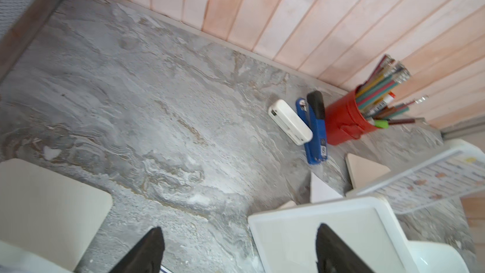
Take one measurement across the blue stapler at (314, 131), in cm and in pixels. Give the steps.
Actual size ≈ 14.1 cm
Endpoints: (307, 94), (321, 162)
Size in the image = √((321 - 307)² + (162 - 94)²) = 69 px
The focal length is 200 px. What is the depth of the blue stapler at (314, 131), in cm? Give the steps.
Depth = focal length · actual size / size in the image = 200 · 14.1 / 69 = 40.9 cm
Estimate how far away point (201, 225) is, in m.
0.318
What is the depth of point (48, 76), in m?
0.315
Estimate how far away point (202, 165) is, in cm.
34.9
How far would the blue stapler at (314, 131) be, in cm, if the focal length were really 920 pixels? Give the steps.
Depth = focal length · actual size / size in the image = 920 · 14.1 / 69 = 188.0 cm
